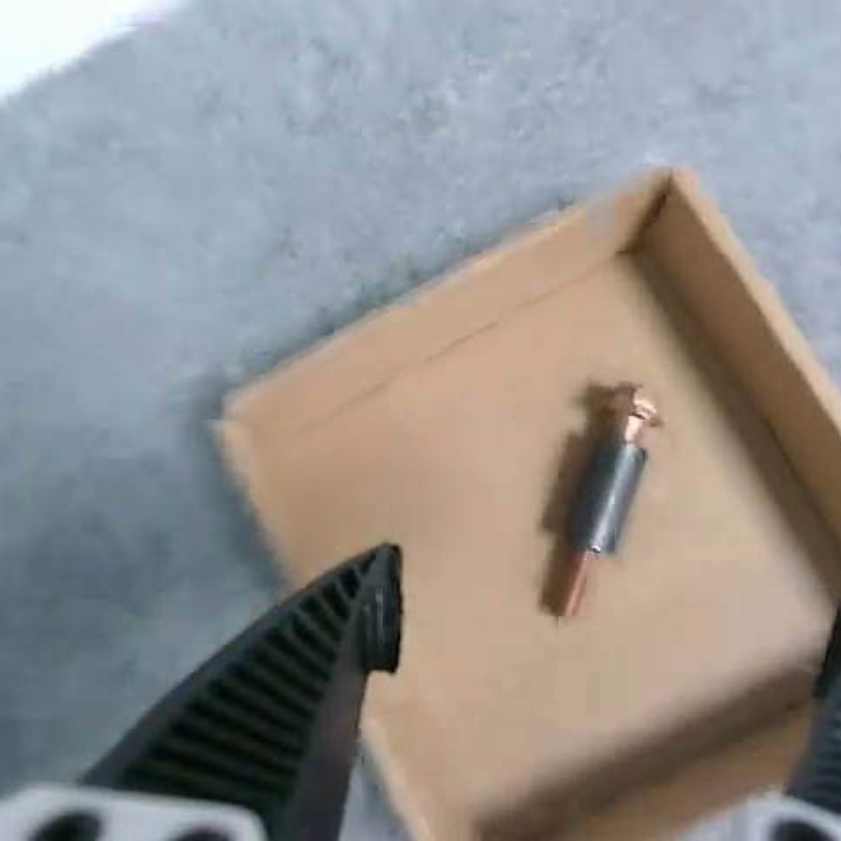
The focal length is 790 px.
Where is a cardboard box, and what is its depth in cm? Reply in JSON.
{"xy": [424, 432], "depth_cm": 26.5}
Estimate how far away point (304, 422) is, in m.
0.264
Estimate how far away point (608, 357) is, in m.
0.262
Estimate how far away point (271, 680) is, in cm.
9.4
